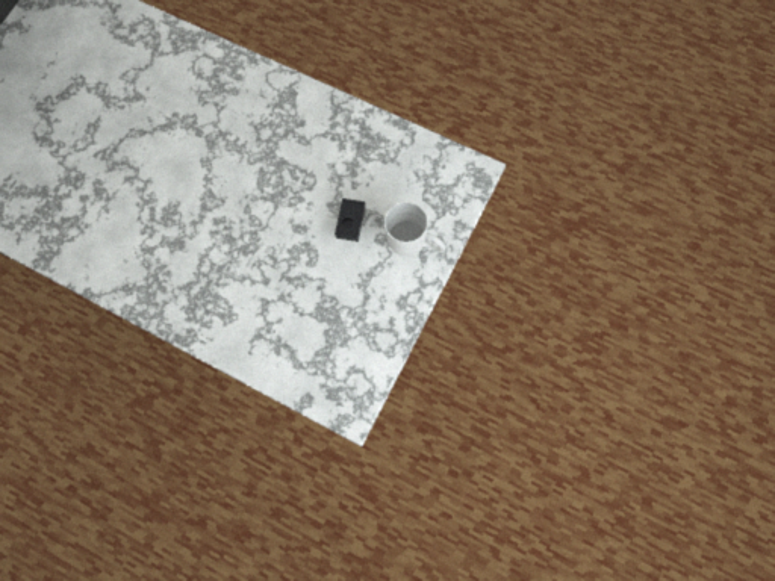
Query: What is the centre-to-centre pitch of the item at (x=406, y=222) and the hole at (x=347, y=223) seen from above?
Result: 109 mm
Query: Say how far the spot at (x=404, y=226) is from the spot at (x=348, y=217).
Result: 104 mm
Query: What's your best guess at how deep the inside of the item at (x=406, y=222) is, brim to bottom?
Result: 80 mm
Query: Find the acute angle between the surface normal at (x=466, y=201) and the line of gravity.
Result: 0 degrees
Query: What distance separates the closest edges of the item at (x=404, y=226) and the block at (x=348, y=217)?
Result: 49 mm
